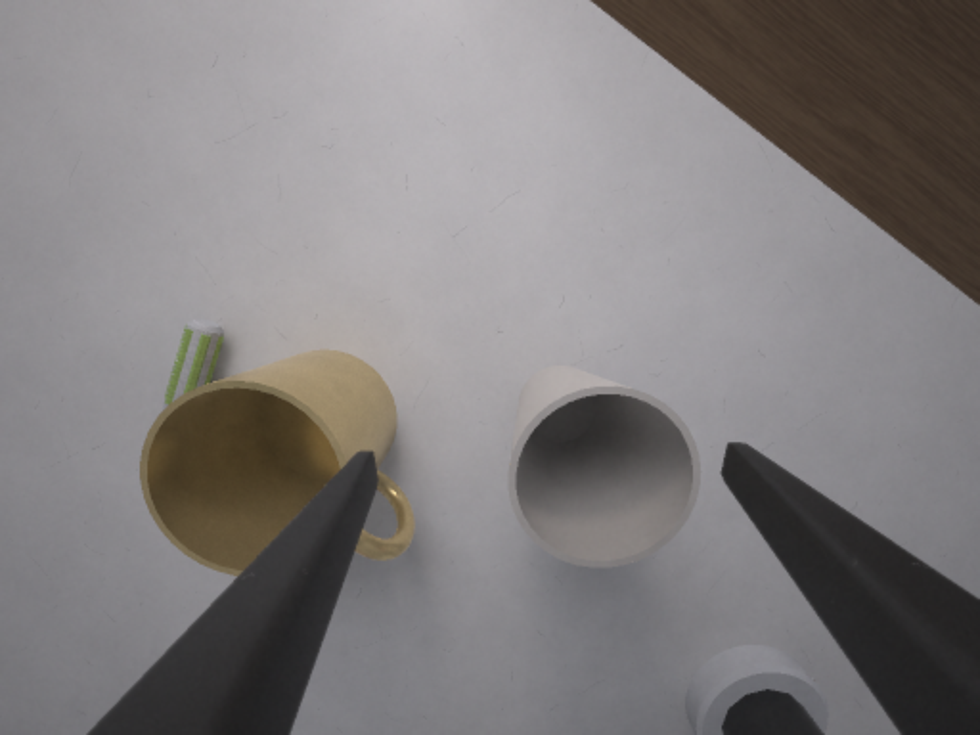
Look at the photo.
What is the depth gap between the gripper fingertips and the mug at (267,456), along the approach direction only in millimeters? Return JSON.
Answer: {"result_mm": 147}
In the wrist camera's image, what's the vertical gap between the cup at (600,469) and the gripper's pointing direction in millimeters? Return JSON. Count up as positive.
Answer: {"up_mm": -89}
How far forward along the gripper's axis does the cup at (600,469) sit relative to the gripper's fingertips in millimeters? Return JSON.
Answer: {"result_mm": 116}
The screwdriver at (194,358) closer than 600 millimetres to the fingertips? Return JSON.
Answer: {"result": true}
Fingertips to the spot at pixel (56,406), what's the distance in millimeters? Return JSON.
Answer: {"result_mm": 343}
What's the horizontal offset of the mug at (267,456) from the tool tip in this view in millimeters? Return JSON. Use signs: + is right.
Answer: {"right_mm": -153}
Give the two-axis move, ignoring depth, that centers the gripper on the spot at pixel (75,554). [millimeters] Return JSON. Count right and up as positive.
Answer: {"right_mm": -294, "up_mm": -179}
